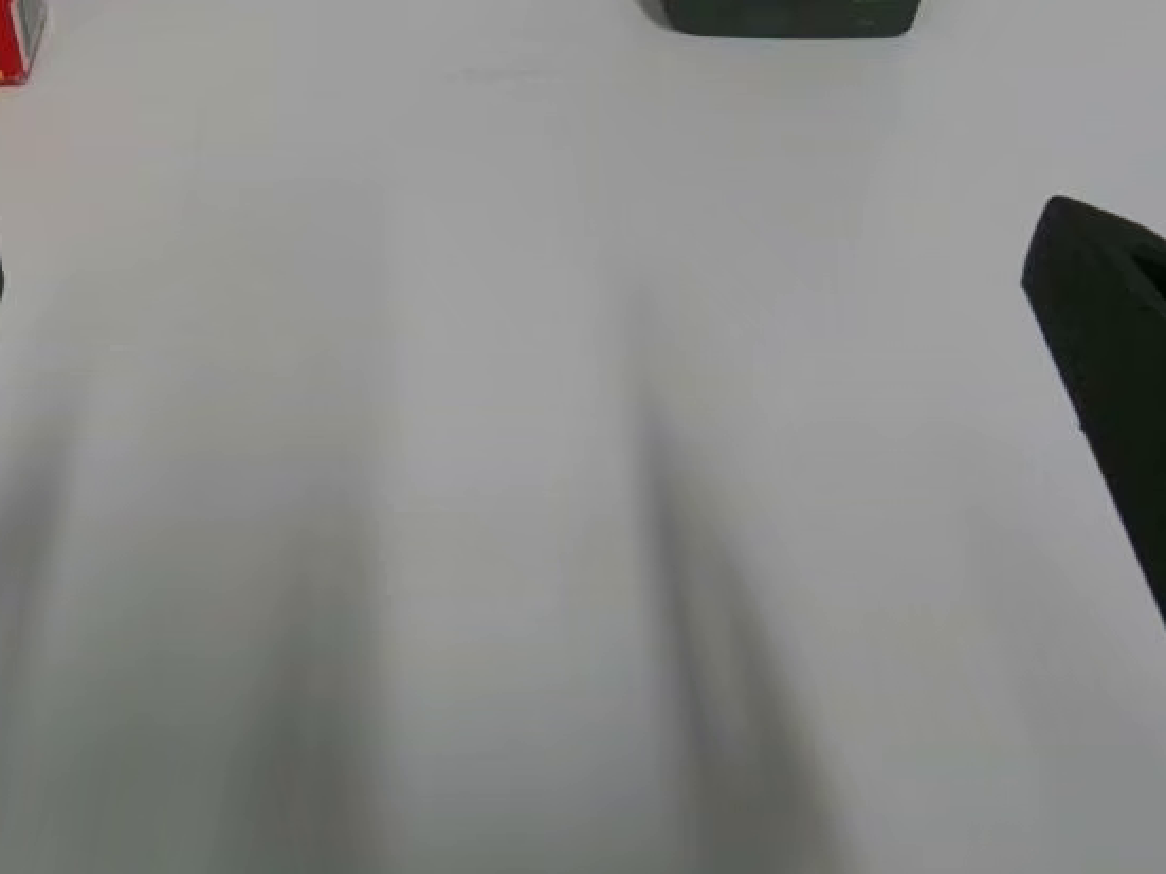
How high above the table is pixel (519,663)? Its height is 0.00 m.
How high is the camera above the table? The camera is at 0.17 m.
